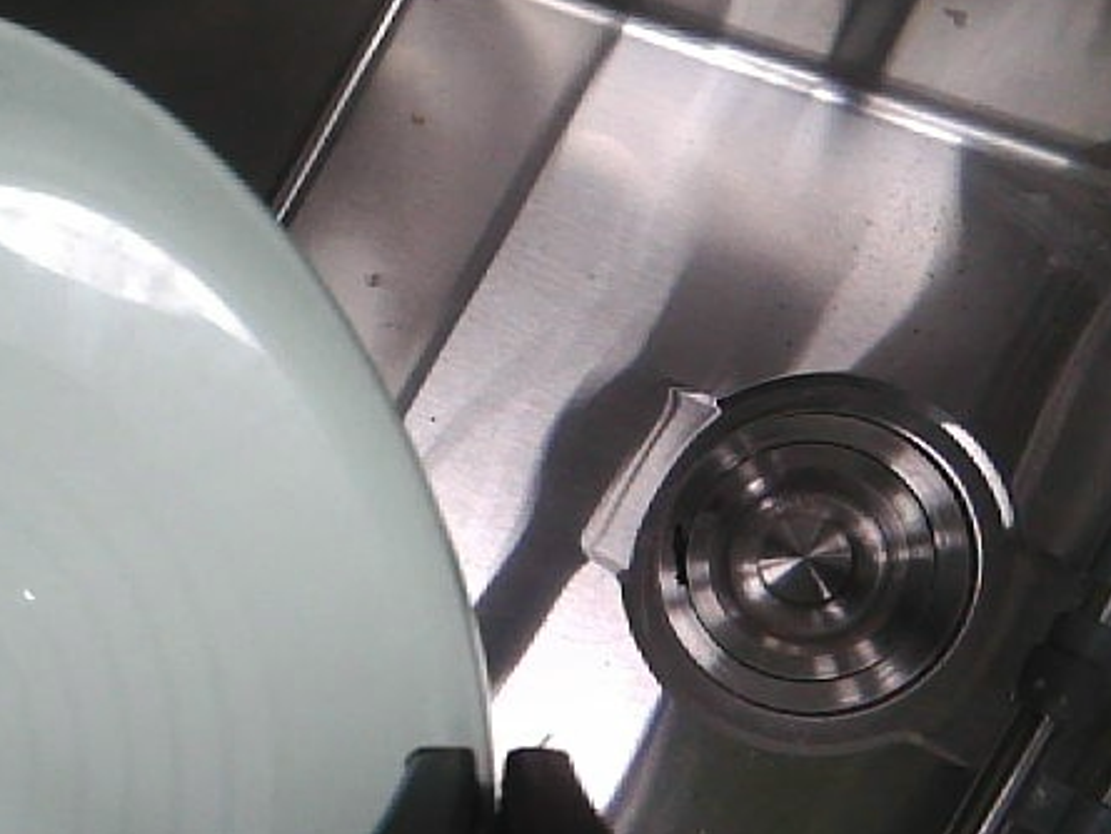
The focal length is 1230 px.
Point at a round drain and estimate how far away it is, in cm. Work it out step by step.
Location: (807, 563)
Edges: (724, 711), (903, 399)
Size in the image = √((903 - 724)² + (711 - 399)²) = 360 px
Physical size ≈ 12.6 cm
Distance from the camera = focal length · physical size / size in the image = 1230 · 12.6 / 360 = 43.0 cm
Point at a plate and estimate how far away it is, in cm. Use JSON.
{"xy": [86, 630], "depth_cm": 16.0}
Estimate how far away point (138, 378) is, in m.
0.155
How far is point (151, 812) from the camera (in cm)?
15.2
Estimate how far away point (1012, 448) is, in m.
0.420
